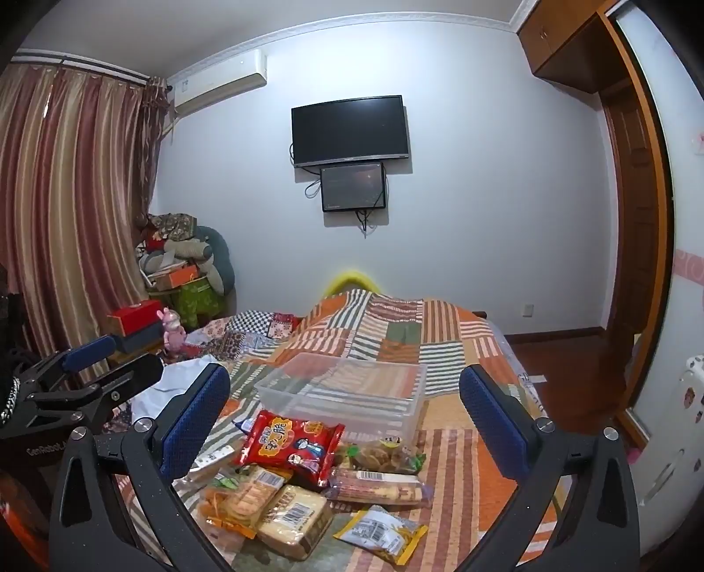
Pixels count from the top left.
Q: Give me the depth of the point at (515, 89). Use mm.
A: about 1204 millimetres
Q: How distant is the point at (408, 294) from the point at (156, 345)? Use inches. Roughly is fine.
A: about 59 inches
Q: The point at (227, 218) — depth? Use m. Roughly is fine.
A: about 1.83 metres
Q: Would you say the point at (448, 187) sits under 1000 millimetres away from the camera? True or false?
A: false
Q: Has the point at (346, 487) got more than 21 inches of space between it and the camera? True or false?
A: false
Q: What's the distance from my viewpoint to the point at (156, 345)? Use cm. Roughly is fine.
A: about 105 centimetres
